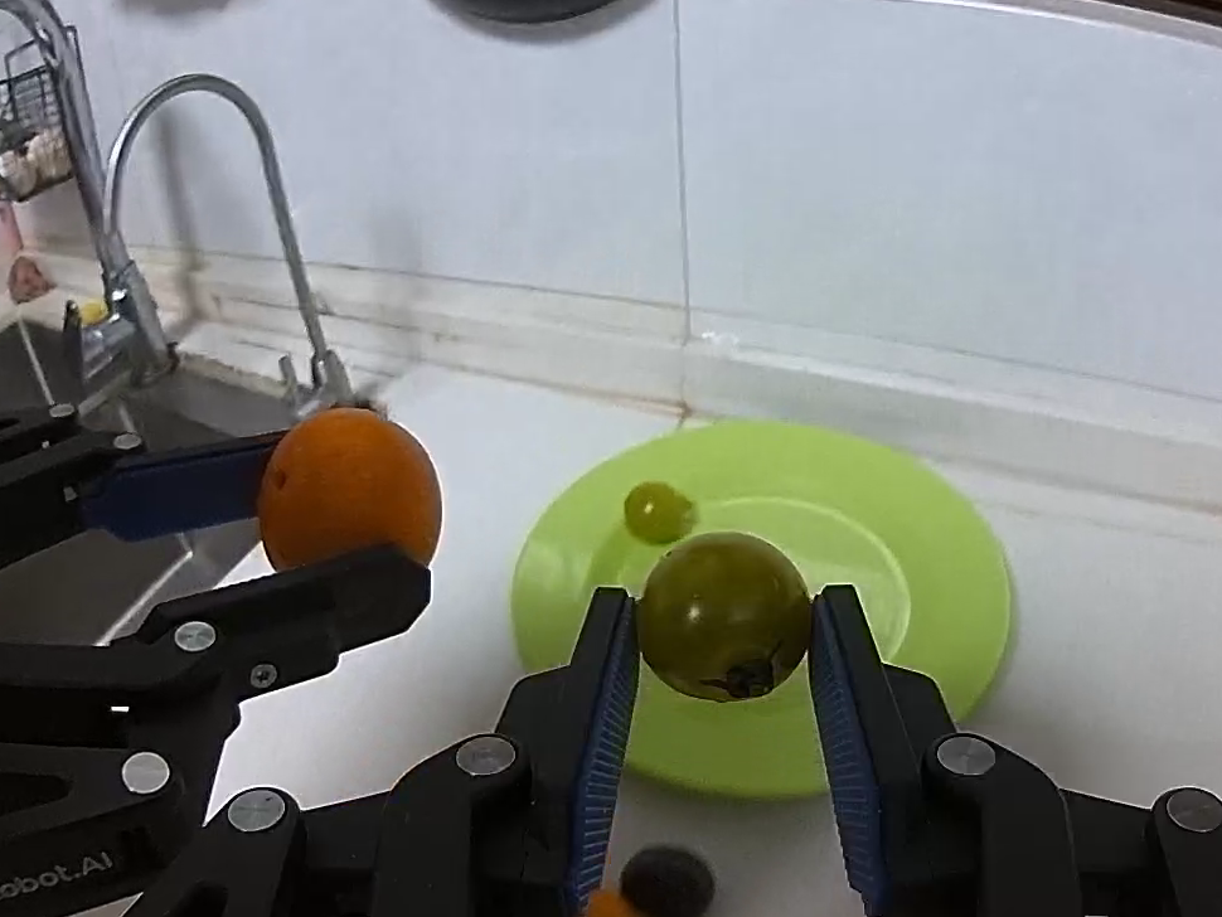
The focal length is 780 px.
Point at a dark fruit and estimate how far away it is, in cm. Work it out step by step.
Position in the image: (722, 616)
Endpoints: (723, 533), (723, 700)
Span in pixels = 700 - 533 = 167 px
Physical span ≈ 2.6 cm
Distance from the camera = focal length * physical span / span in pixels = 780 * 2.6 / 167 = 12.1 cm
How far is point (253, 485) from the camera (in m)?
0.15
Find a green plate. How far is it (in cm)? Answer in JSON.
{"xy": [854, 509], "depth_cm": 38.3}
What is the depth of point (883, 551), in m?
0.36
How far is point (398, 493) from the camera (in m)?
0.14
